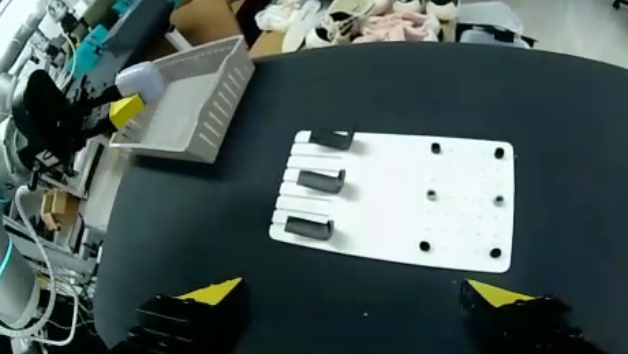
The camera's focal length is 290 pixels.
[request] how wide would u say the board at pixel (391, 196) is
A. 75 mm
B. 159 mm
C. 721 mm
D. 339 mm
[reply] B.
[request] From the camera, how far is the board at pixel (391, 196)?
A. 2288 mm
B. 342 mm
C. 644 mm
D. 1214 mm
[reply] B.
